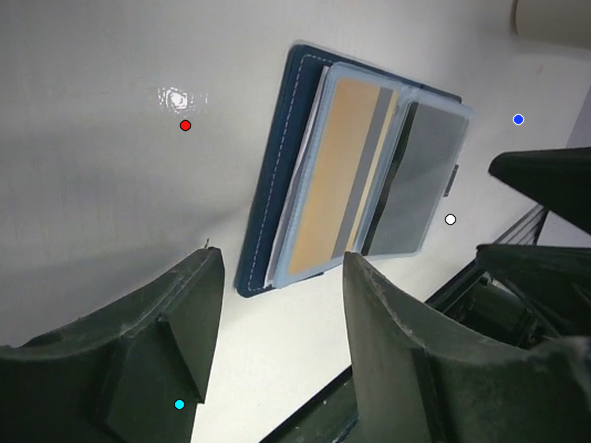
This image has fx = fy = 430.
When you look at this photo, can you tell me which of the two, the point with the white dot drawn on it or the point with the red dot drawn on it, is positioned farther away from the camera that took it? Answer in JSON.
{"answer": "point with the white dot drawn on it"}
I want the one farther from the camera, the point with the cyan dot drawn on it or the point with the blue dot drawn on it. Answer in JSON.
{"answer": "point with the blue dot drawn on it"}
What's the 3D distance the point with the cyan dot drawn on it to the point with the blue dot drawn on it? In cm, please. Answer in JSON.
{"answer_cm": 39.8}
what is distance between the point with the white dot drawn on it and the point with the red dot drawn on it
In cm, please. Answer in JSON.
{"answer_cm": 28.8}
